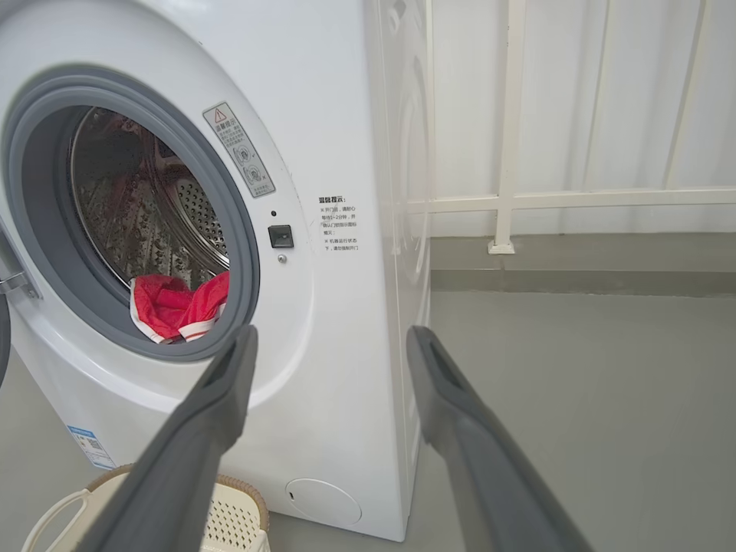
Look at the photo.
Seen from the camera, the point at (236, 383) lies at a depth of 8 cm.
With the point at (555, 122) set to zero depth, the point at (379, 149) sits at -67 cm.
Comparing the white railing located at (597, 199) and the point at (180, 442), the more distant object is the white railing located at (597, 199).
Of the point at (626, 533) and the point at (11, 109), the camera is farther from the point at (626, 533).
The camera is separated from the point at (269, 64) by 25 cm.
